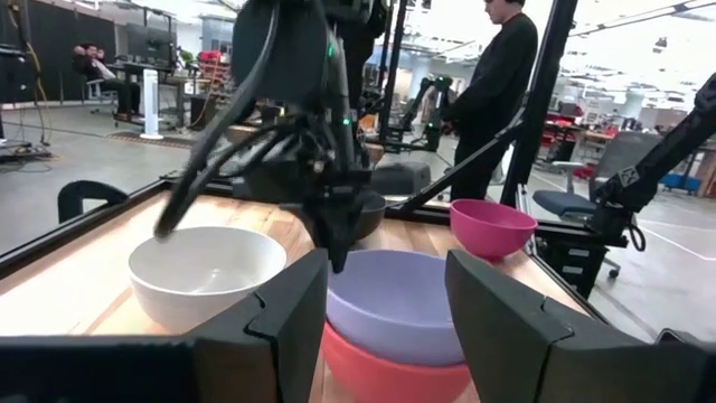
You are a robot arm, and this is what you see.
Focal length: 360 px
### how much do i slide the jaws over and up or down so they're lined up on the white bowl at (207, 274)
In the plane normal to the approach direction, the tool must move to align with the white bowl by 7.9 in left and 7.0 in down.

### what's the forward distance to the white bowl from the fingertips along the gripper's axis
Only counting the approach direction, the white bowl is forward of the fingertip plane by 11.6 in.

